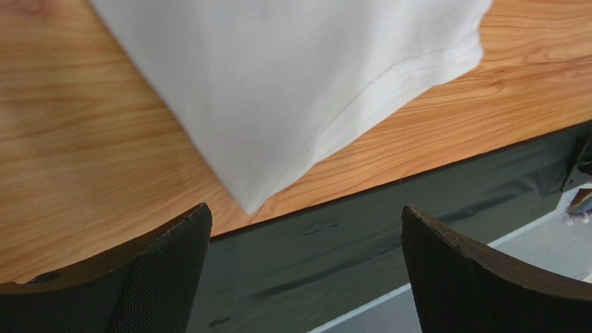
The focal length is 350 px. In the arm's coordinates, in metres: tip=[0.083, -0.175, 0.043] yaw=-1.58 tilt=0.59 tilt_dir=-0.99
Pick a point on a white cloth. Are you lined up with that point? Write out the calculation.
White cloth: pixel (282, 55)
Spot straight below the gripper: (268, 166)
Gap right in the picture ≈ 0.009 m
Gap up in the picture ≈ 0.055 m
Picture right, in the arm's axes = (cos(yaw), sin(yaw)) = (cos(-1.58), sin(-1.58)) = (-0.009, -1.000)
Picture up, in the arm's axes = (-sin(yaw), cos(yaw)) = (1.000, -0.009)
Move = gap right × picture right + gap up × picture up = 0.009 × (-0.009, -1.000) + 0.055 × (1.000, -0.009) = (0.055, -0.009) m
Goal = tip + move = (0.083, -0.175) + (0.055, -0.009) = (0.138, -0.184) m
Length of the move = √(0.055² + (-0.009)²) = 0.056 m
Lined up (within 0.02 m)? 0.056 ≥ 0.02, so no
